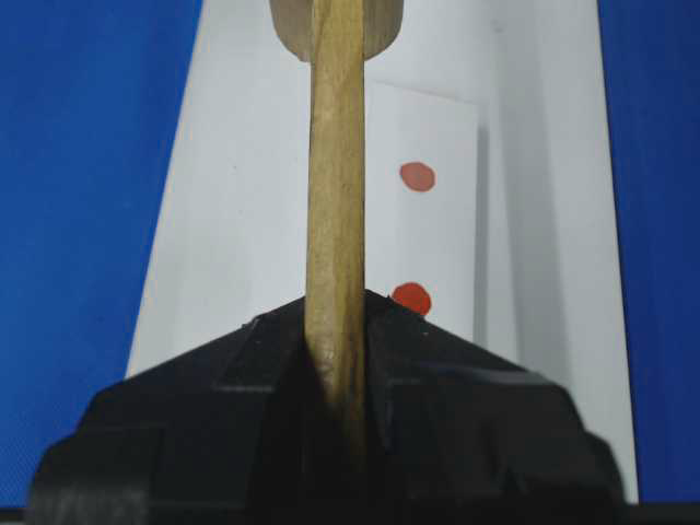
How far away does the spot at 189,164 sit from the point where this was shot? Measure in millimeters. roughly 346 mm
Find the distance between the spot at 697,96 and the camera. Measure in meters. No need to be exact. roughly 0.42 m
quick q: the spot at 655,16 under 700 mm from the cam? yes
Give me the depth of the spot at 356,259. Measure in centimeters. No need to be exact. roughly 12 cm
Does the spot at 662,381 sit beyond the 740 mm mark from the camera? no
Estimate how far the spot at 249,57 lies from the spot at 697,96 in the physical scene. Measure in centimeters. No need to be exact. roughly 27 cm
